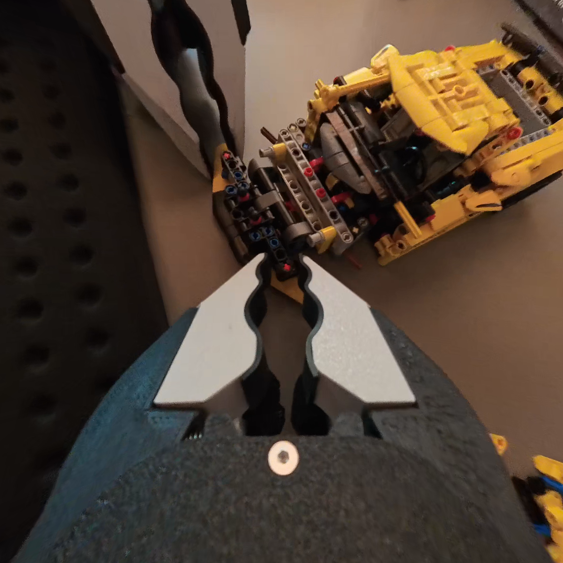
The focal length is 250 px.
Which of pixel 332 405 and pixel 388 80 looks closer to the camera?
pixel 332 405

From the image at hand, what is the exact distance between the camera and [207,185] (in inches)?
6.90

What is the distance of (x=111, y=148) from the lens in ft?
0.514

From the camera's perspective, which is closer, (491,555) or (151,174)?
(491,555)

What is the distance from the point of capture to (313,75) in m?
0.225

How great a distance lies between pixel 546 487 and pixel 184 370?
0.224 metres

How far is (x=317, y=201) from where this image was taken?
0.500ft

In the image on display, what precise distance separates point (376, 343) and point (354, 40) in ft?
1.020

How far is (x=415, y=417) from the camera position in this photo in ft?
0.194

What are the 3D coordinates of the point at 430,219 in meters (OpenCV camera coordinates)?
(0.089, -0.036, 0.147)

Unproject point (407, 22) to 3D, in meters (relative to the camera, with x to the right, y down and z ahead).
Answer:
(0.138, -0.281, 0.273)

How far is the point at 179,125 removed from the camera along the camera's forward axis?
0.486 feet

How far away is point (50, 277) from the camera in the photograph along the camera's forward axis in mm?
124

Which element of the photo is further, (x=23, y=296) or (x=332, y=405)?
(x=23, y=296)

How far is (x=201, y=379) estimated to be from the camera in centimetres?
6.9

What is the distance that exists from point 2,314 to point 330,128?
0.191 m

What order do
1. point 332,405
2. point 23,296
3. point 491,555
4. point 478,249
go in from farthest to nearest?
point 478,249 > point 23,296 > point 332,405 > point 491,555

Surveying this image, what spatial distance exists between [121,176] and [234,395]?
0.152 m

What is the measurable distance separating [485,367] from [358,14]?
13.98 inches

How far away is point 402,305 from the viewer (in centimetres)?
17.1

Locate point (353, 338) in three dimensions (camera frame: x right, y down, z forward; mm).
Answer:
(24, 19, 81)

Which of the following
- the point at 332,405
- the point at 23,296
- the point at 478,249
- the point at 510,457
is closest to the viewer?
the point at 332,405

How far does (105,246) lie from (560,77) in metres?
0.327
